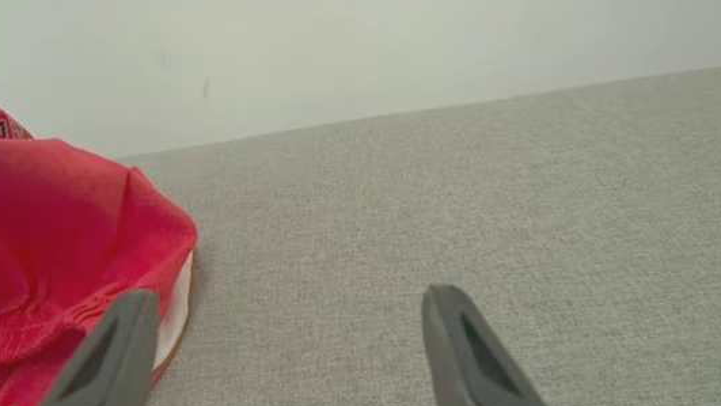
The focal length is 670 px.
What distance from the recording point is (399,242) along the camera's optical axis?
315mm

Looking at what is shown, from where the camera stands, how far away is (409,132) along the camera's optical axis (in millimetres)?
449

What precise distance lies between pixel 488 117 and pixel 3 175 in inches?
12.33

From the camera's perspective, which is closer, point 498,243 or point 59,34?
point 498,243

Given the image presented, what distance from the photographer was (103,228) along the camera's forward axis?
10.19 inches

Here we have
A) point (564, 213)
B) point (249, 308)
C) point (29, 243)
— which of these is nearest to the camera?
point (29, 243)

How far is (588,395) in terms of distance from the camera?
223 millimetres

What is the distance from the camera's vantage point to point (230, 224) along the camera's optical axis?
350 mm

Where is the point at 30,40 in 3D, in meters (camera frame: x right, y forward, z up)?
(-0.312, 0.630, 0.155)

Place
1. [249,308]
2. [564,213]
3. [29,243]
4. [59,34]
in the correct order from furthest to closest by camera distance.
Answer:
[59,34], [564,213], [249,308], [29,243]

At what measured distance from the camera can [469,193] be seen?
35.0 centimetres

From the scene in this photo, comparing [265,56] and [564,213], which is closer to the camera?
[564,213]

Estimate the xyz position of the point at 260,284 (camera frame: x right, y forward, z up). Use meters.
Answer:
(-0.046, 0.297, -0.037)

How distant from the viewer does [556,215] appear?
32.2 cm

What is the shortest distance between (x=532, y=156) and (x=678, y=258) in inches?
4.63

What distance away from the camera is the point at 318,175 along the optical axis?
15.48 inches

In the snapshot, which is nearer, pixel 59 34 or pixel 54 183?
pixel 54 183

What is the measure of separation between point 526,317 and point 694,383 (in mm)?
62

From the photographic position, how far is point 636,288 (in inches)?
10.53

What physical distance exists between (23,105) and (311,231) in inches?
18.01

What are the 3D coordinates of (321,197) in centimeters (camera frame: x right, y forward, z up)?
(-2.2, 36.7, 0.3)

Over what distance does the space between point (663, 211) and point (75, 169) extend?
25.6cm

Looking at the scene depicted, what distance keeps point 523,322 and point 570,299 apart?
2.3 cm
